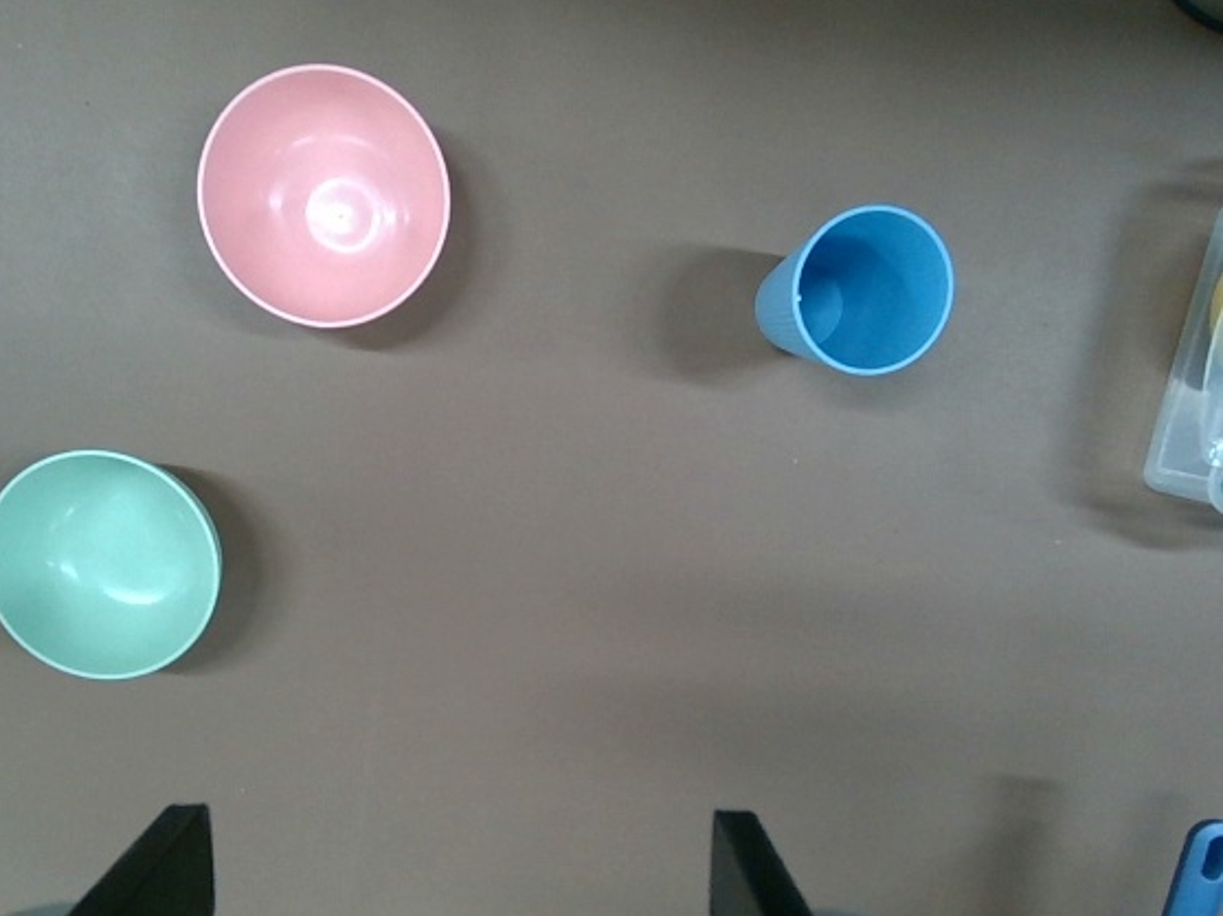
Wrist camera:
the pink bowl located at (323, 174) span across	5.3 inches
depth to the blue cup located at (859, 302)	19.9 inches
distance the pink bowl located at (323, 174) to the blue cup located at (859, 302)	12.8 inches
